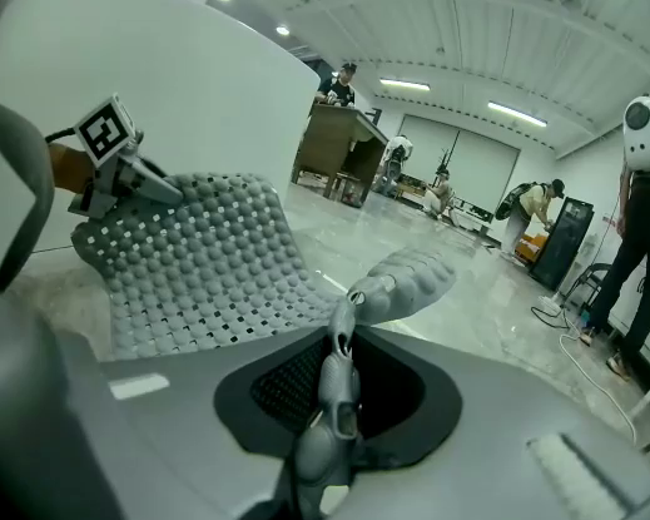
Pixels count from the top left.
If you measured straight from the surface at (x=268, y=357) to the surface at (x=441, y=396) with a ruler, what would you get? Answer in a sentence.
The distance separating the surface at (x=268, y=357) and the surface at (x=441, y=396) is roughly 6.6 cm.

Estimate the distance from the camera to the surface at (x=441, y=396). Answer in a sentence.
From where the picture was taken, the surface at (x=441, y=396) is about 4.7 cm away.

Find the distance between the surface at (x=352, y=377) and the camera. Answer in a sentence.
In this image, the depth of the surface at (x=352, y=377) is roughly 9.2 cm.

Which object has the greater depth, the surface at (x=325, y=341) or the surface at (x=247, y=381)? Answer in a sentence.
Of the pair the surface at (x=325, y=341) and the surface at (x=247, y=381), the one farther out is the surface at (x=325, y=341).

Where along the depth axis is the surface at (x=233, y=352), counting from the camera? Answer in a sentence.
The camera's distance to the surface at (x=233, y=352) comes out to 7.7 cm.

Estimate the real-world distance between the surface at (x=233, y=352) and the surface at (x=325, y=341). Answer in a sentence.
The Euclidean distance from the surface at (x=233, y=352) to the surface at (x=325, y=341) measures 4.8 cm.

